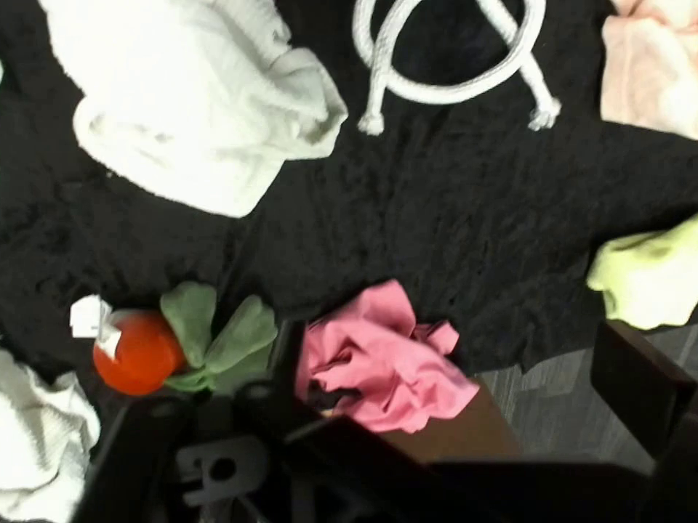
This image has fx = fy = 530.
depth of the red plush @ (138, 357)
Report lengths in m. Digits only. 0.441
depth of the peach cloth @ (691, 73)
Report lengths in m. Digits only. 0.407
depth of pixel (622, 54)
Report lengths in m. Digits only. 0.422
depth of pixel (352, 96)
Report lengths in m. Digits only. 0.427
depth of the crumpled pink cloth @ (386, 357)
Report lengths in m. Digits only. 0.533
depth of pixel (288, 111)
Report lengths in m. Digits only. 0.357
